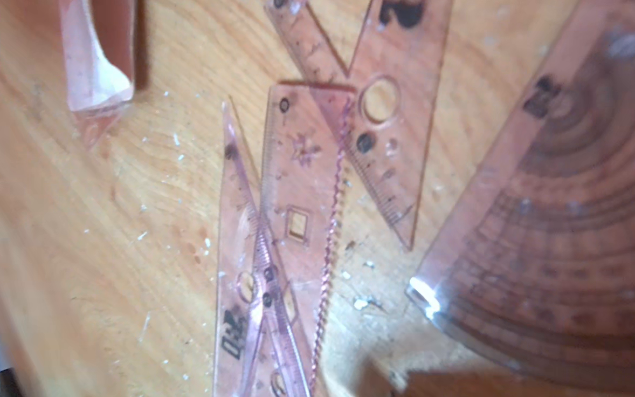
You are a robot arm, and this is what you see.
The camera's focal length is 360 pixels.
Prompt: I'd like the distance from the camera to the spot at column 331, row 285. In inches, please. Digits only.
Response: 4.1

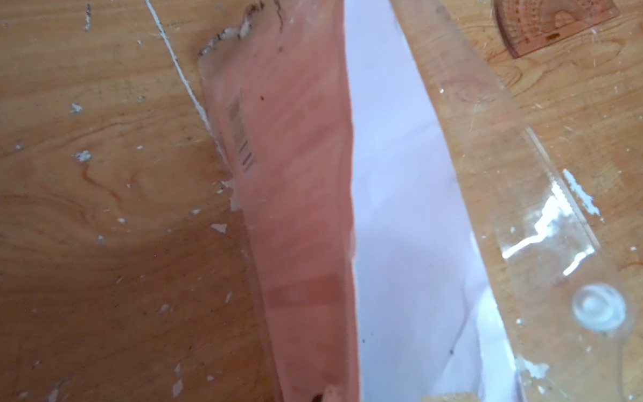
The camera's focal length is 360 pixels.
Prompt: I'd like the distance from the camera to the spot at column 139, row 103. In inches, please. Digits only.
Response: 5.8

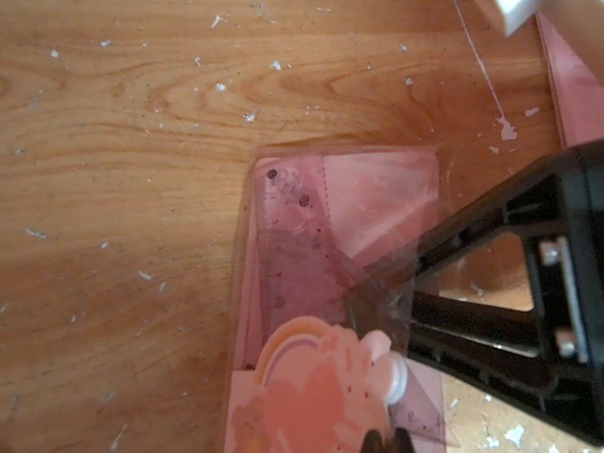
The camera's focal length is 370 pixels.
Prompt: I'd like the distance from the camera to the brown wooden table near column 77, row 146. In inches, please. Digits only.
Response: 6.7

